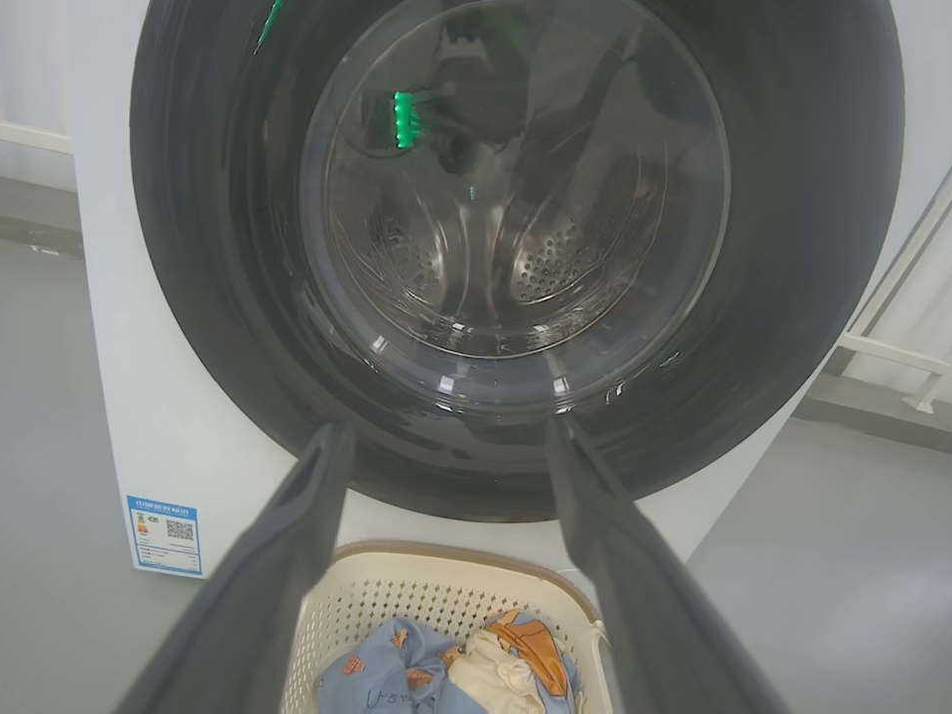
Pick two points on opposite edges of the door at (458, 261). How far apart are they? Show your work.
True size ≈ 45.9 cm
Edges: (152, 261), (875, 261)
Apparent size = 875 - 152 = 723 px
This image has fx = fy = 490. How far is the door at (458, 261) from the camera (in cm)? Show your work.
Depth = focal length * true size / apparent size = 490 * 45.9 / 723 = 31.1 cm
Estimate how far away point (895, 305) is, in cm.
120.9
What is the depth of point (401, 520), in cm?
46.8
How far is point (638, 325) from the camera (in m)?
0.38
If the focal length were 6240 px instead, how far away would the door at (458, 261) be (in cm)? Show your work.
Depth = focal length * true size / apparent size = 6240 * 45.9 / 723 = 396.1 cm
